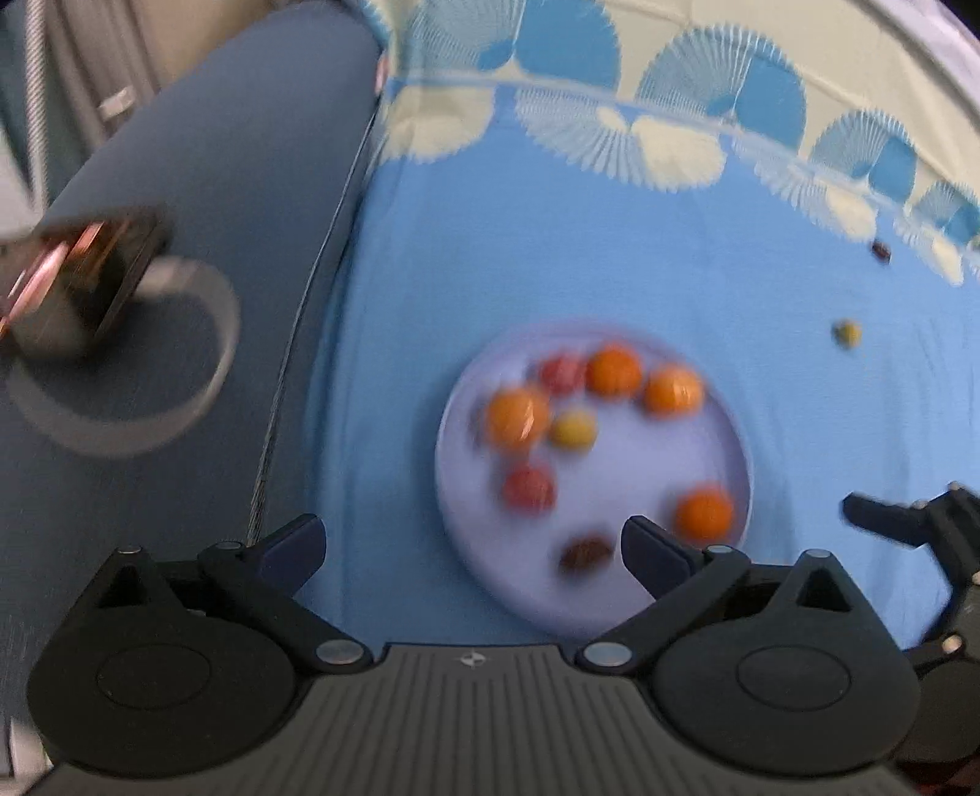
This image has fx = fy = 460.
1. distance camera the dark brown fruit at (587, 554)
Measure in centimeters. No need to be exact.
It's about 23 cm away.
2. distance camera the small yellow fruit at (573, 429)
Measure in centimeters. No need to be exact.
It's about 27 cm away.
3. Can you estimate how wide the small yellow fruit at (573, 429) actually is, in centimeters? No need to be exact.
About 3 cm.
